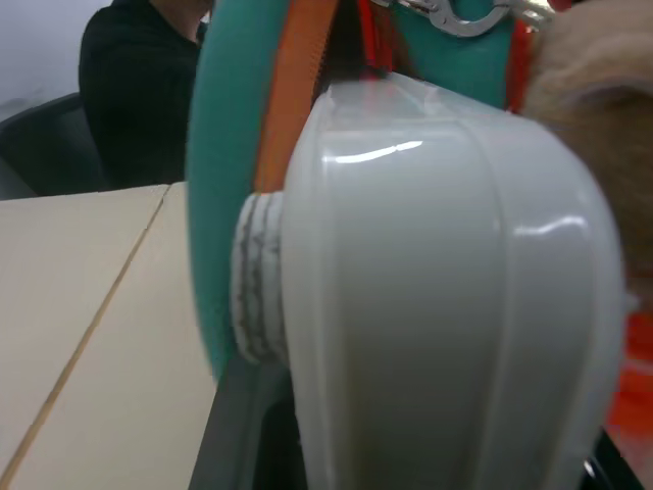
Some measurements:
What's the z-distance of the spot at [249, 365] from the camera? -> Its depth is about 0.064 m.
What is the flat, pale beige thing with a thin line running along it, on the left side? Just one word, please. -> Table
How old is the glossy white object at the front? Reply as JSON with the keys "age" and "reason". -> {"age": null, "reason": "The photo can't show how old it is."}
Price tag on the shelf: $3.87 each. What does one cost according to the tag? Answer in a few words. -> $3.87 each
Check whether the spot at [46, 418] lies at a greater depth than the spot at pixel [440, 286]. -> Yes
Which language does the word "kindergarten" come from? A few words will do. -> It comes from German
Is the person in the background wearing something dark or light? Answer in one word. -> Dark
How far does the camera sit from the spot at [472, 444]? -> I'd say 0.054 m.
